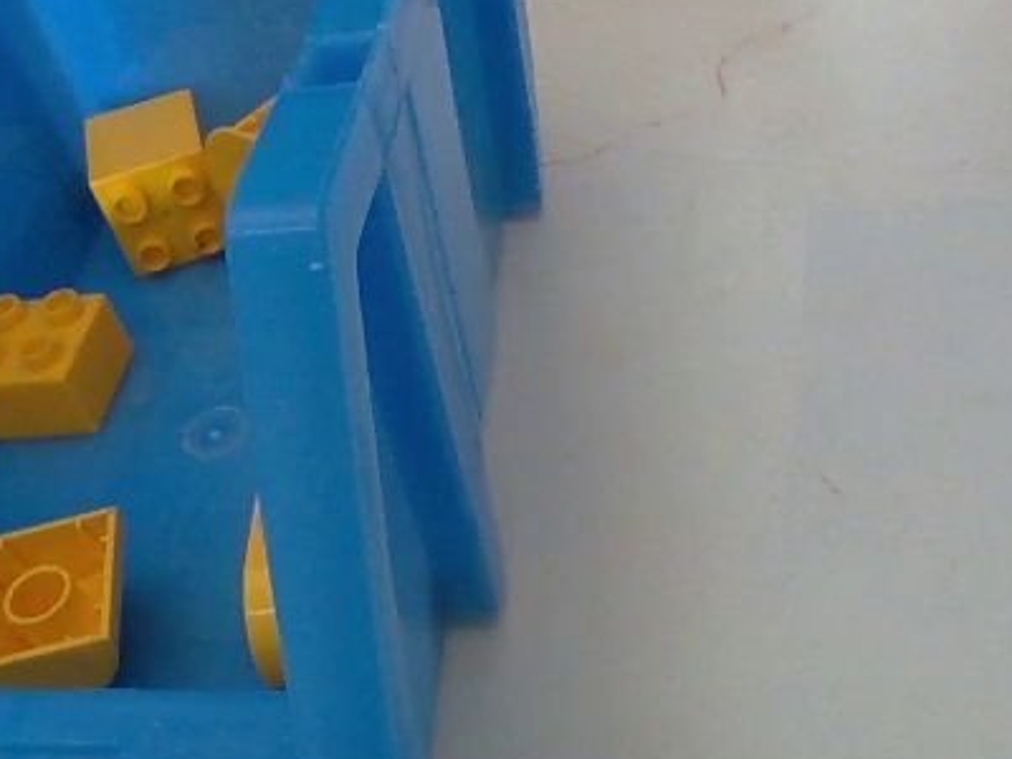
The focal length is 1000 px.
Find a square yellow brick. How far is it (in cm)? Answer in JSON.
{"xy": [153, 185], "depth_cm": 26.8}
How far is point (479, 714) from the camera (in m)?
0.19
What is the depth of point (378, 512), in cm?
11.1
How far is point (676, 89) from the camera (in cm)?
31.6
